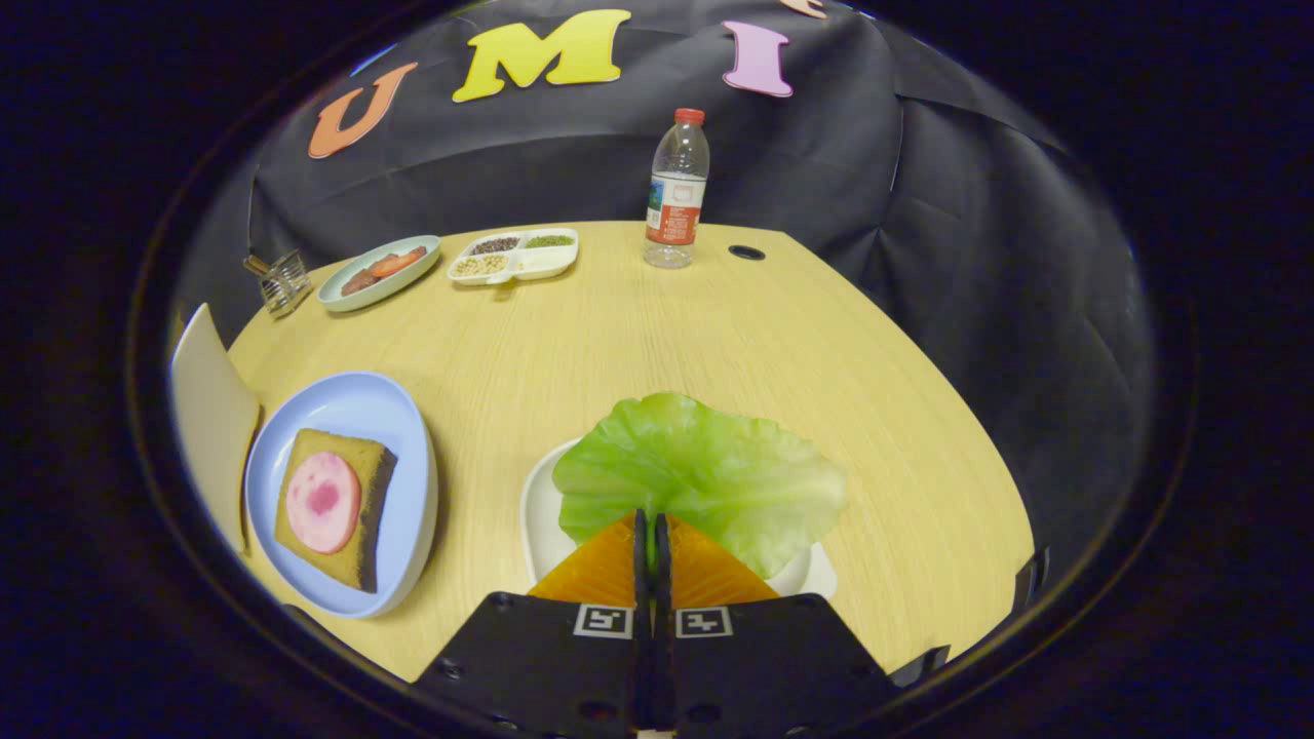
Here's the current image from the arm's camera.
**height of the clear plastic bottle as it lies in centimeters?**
20.9 cm.

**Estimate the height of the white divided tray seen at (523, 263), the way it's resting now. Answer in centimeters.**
2.3 cm.

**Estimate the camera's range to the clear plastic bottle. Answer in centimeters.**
28.5 cm.

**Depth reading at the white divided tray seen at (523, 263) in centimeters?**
36.1 cm.

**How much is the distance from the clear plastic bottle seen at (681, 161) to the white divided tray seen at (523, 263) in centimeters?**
23.4 cm.

